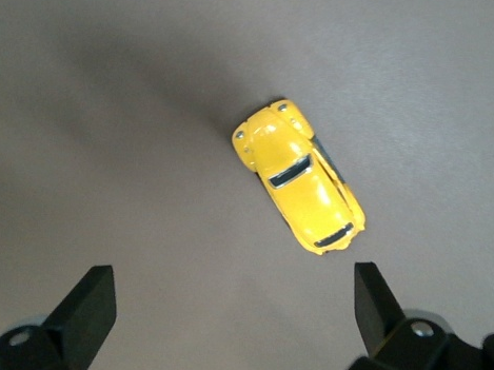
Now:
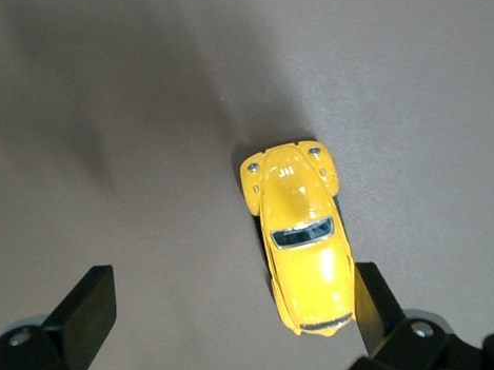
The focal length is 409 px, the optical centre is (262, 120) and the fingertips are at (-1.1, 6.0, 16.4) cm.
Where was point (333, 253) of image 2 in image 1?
[321, 180]
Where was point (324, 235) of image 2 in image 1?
[307, 167]
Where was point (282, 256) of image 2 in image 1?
[282, 194]
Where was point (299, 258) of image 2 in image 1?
[295, 191]
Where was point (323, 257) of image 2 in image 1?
[314, 185]
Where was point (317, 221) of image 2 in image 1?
[300, 160]
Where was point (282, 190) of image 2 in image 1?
[266, 144]
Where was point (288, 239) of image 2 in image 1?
[281, 180]
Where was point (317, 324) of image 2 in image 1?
[328, 239]
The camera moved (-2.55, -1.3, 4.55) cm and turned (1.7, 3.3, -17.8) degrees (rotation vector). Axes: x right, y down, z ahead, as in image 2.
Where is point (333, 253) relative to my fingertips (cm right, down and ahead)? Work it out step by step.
Match in image 1: (321, 180)
Lens distortion: small
With the camera's turn undone = (321, 180) rotated by (-1.7, -3.3, 17.8) degrees = (275, 203)
Shift in x = 275 - 333 = -58 px
Pixels from centre = 275 - 262 = 13 px
Depth = (focal length * move right - pixels from centre * move ahead) / shift = (409 * (-2.55) - 13 * 4.55) / (-58) = (-1042.95 - 59.15) / (-58) = -1102.1 / (-58) = 19.0 cm
Right of the camera = (x - centre x) * depth / focal length = (333 - 262) * 19.0 / 409 = 3.3 cm
Down from the camera = (y - centre y) * depth / focal length = (253 - 120) * 19.0 / 409 = 6.2 cm
Offset = (right, down, depth) - fingertips = (3.3, 6.2, 19.0) - (-1.1, 6.0, 16.4) = (4.4, 0.2, 2.6) cm
Is that point where the fingertips would close? no
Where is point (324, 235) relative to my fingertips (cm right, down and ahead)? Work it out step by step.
Match in image 1: (307, 167)
Lens distortion: small
With the camera's turn undone = (307, 167) rotated by (-1.7, -3.3, 17.8) degrees = (265, 187)
Shift in x = 265 - 324 = -59 px
Pixels from centre = 265 - 262 = 3 px
Depth = (focal length * move right - pixels from centre * move ahead) / shift = (409 * (-2.55) - 3 * 4.55) / (-59) = (-1042.95 - 13.65) / (-59) = -1056.6 / (-59) = 17.9 cm
Right of the camera = (x - centre x) * depth / focal length = (324 - 262) * 17.9 / 409 = 2.7 cm
Down from the camera = (y - centre y) * depth / focal length = (235 - 120) * 17.9 / 409 = 5.0 cm
Offset = (right, down, depth) - fingertips = (2.7, 5.0, 17.9) - (-1.1, 6.0, 16.4) = (3.8, -1.0, 1.5) cm
Is that point where the fingertips would close? maybe
